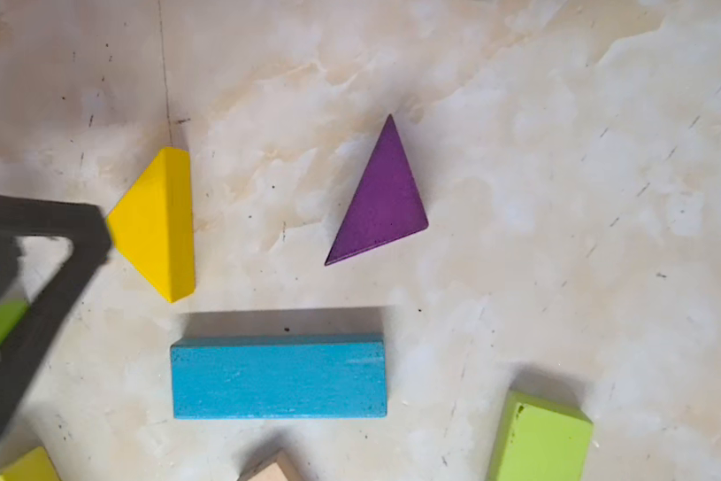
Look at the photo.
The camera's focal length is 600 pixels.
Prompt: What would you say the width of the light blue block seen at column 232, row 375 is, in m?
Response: Best guess: 0.03 meters.

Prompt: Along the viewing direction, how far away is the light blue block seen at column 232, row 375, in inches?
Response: It's roughly 10 inches from the lens.

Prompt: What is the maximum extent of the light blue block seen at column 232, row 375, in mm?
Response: Around 89 millimeters long.

